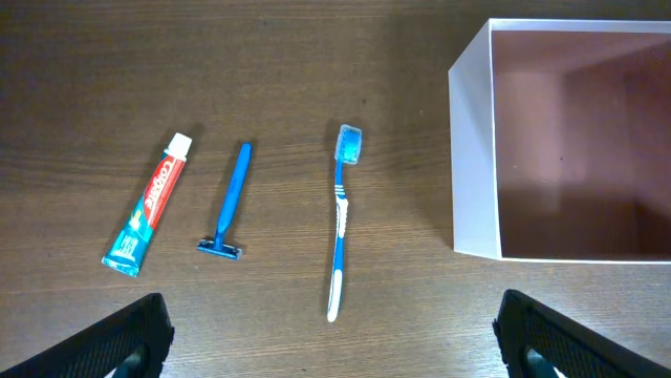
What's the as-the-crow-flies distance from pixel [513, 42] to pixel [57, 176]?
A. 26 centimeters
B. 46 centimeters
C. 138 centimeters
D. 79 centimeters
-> B
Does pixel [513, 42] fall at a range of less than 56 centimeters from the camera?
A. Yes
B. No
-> A
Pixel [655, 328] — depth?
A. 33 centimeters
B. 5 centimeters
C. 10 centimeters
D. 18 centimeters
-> A
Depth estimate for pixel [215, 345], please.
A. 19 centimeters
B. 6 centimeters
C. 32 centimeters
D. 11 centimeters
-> C
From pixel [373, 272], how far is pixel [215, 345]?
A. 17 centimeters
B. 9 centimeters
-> A
